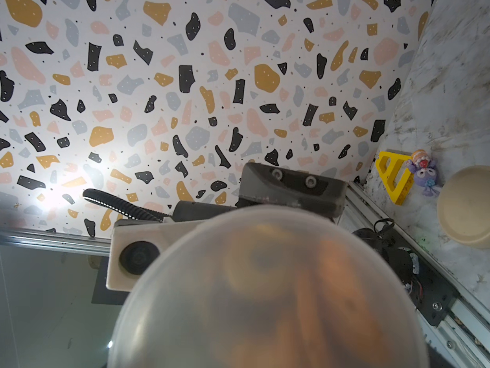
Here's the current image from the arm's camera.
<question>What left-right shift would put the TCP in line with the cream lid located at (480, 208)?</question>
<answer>Probably 8.2 inches to the right.</answer>
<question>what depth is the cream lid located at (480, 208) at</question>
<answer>Roughly 10.6 inches from the viewpoint.</answer>
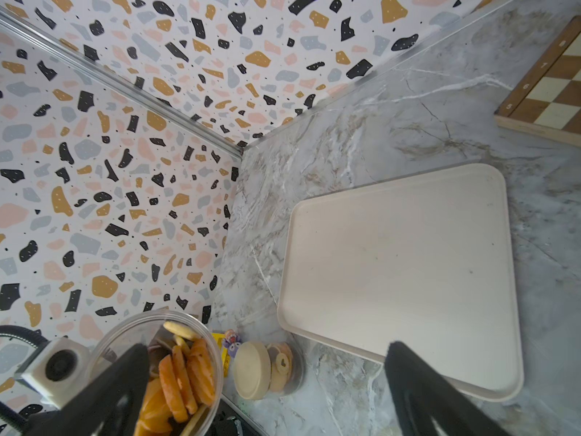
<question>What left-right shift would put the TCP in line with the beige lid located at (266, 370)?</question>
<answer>Probably 0.2 inches to the left.</answer>
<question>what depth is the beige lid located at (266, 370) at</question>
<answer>Roughly 15.6 inches from the viewpoint.</answer>
